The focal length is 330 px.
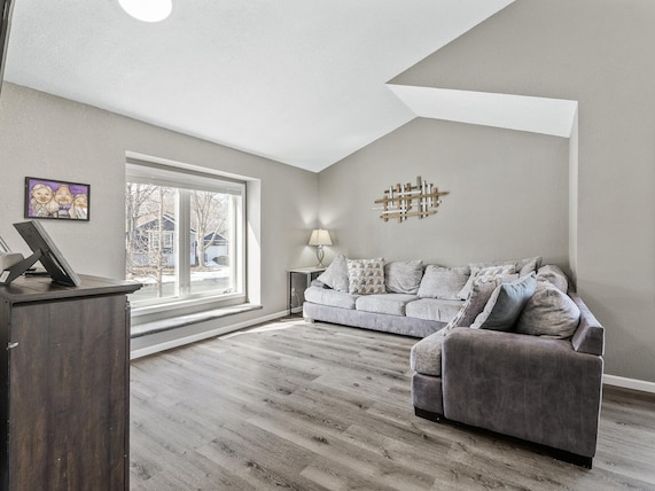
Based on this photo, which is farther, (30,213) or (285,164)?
(285,164)

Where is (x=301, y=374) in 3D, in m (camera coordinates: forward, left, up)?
(2.90, 0.23, -1.14)

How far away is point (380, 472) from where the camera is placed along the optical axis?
168 cm

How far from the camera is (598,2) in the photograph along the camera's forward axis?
98.2 inches

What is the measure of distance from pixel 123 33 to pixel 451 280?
395cm

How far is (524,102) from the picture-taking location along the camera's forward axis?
2.99m

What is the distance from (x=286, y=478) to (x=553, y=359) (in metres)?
1.53

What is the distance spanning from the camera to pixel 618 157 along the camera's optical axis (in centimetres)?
254

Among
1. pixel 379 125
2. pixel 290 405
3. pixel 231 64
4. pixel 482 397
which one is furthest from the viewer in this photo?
pixel 379 125

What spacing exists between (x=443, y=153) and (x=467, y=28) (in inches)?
66.6

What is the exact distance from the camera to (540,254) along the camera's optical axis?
3.78m

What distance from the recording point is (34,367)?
3.48 ft

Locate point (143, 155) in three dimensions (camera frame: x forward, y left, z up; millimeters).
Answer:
(3432, 1868, 920)

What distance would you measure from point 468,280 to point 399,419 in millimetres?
2299

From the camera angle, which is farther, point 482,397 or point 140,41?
point 140,41

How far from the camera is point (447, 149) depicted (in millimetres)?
4420

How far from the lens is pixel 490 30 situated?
115 inches

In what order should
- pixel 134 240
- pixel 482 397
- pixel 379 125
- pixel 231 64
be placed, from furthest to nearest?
pixel 379 125
pixel 134 240
pixel 231 64
pixel 482 397

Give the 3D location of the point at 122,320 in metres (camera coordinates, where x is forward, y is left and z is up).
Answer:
(1.28, 0.78, -0.28)

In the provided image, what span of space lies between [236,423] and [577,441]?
1956 mm

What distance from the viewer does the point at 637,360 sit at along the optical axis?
2.48m

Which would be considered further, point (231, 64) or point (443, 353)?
point (231, 64)

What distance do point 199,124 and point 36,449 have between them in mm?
3231
